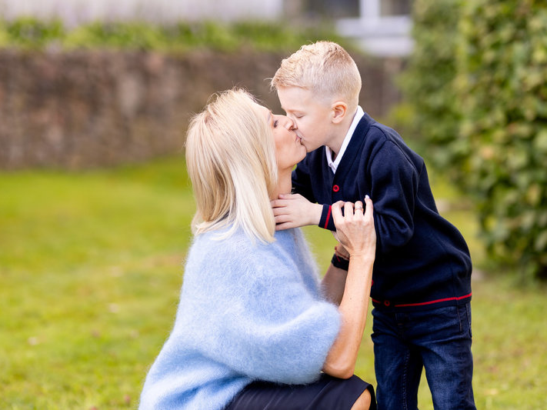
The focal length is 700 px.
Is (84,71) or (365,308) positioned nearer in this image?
(365,308)

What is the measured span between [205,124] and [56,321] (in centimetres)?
325

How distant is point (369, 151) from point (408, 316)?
69 cm

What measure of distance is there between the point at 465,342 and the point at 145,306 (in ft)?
11.3

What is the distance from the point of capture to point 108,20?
11801 millimetres

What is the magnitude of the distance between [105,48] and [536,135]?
25.3 feet

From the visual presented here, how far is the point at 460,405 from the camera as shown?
2751 mm

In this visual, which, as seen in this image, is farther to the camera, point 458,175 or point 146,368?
point 458,175

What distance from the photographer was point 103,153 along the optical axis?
11.3 metres

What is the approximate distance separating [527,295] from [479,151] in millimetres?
1225

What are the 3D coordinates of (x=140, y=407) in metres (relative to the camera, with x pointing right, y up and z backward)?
(-0.51, -0.77, -2.67)

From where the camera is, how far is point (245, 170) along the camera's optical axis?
252 centimetres

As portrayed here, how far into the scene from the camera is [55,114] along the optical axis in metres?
10.6

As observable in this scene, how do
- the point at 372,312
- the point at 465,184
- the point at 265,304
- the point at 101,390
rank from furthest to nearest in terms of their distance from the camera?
the point at 465,184 > the point at 101,390 > the point at 372,312 > the point at 265,304

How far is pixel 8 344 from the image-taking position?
15.6ft

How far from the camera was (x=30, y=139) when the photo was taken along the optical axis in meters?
10.5

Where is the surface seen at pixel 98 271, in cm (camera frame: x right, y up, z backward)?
(-166, -64, -664)

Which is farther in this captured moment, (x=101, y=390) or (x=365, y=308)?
(x=101, y=390)

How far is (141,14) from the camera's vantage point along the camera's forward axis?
1242 centimetres

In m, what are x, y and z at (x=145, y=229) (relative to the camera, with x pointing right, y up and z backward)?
(-1.52, -0.29, -8.31)

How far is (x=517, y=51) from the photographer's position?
522 cm

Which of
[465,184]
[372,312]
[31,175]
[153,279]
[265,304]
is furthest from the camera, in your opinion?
[31,175]

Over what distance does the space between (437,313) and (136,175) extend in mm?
8912
